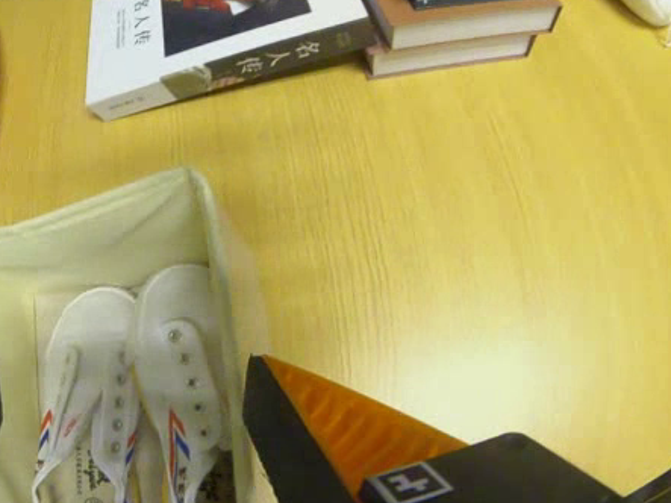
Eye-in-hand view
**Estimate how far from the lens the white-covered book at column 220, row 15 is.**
about 0.382 meters

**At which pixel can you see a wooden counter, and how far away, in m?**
column 505, row 220, 0.393 meters

